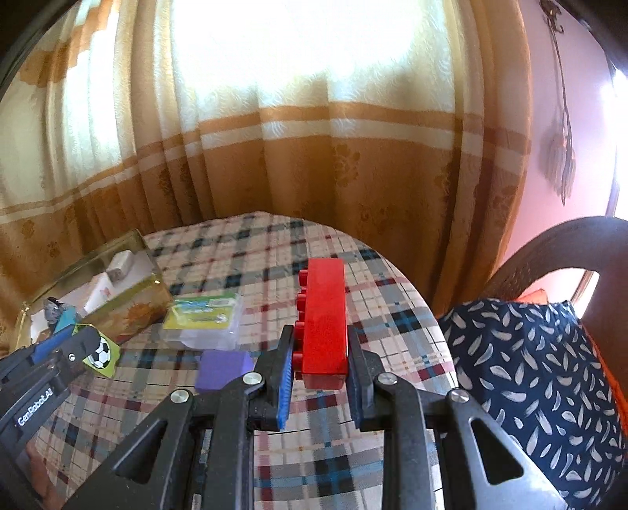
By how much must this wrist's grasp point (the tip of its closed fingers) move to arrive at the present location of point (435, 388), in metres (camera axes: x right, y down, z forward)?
(0.083, 0.047, 0.012)

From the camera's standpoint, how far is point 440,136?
1.022ft

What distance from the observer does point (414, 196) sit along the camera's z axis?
1.400 ft

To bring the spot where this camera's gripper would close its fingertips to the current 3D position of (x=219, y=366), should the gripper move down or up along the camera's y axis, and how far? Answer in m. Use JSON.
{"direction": "down", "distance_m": 0.035}

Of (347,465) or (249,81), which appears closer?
(347,465)

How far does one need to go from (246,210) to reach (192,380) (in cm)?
45.0

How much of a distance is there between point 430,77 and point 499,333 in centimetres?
40.5

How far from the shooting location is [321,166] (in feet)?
1.51

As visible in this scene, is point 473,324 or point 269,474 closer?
point 269,474

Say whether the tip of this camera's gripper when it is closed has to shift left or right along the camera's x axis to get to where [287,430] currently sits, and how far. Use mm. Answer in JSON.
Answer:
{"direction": "left", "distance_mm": 20}

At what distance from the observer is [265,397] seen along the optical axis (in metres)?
0.07

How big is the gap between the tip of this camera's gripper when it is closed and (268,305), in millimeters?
119

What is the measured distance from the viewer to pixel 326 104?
39.7 centimetres

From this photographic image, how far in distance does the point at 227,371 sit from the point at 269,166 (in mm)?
392

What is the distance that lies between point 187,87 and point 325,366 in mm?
619

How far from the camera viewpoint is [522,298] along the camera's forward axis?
321 mm

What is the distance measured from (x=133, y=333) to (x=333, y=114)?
16.98 inches

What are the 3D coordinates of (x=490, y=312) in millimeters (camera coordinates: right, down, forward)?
(244, 59, 271)

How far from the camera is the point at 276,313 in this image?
22.7 centimetres

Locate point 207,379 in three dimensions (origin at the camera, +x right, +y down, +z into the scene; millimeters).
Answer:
(-80, 79, 150)

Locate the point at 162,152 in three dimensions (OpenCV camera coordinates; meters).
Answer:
(-0.409, -0.313, 0.488)

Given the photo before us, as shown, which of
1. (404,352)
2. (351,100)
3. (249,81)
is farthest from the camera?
(249,81)

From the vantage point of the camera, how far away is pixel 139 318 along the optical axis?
0.685ft

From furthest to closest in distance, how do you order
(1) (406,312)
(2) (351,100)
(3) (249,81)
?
(3) (249,81) → (2) (351,100) → (1) (406,312)

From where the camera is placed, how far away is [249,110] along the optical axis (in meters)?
0.43

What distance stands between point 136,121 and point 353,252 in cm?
63.7
